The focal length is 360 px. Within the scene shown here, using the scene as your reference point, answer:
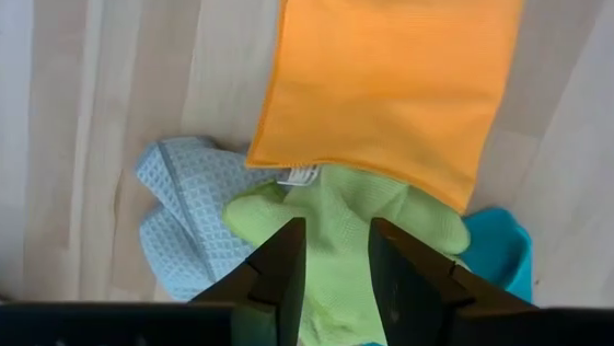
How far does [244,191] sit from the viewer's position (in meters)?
0.254

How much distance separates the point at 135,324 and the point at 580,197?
0.331 meters

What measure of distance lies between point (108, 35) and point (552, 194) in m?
0.375

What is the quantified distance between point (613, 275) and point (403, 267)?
314mm

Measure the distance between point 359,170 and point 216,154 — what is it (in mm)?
108

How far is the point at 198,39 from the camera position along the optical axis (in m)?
0.278

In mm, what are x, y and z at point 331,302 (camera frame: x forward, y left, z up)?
(237, -16, -87)

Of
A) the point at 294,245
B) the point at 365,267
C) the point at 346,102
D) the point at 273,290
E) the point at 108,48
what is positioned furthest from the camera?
the point at 108,48

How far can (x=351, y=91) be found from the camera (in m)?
0.257

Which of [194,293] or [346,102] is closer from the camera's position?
[346,102]

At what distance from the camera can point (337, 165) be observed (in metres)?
0.230

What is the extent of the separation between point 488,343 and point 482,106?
23.6 centimetres

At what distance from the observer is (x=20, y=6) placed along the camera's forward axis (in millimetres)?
287

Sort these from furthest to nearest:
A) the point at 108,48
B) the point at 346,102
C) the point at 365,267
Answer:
the point at 108,48 → the point at 346,102 → the point at 365,267

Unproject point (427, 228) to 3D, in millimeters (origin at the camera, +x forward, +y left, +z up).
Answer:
(255, -87, -40)

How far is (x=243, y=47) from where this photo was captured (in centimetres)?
27.6

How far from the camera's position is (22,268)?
349 millimetres

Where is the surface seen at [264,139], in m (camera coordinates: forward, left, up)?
(0.263, 0.032, 0.025)

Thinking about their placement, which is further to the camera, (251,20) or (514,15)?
(251,20)

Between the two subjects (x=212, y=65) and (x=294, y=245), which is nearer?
(x=294, y=245)

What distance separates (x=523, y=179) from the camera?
27.5 centimetres

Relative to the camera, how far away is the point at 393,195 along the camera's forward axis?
0.761 ft

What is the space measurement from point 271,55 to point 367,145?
0.104 metres
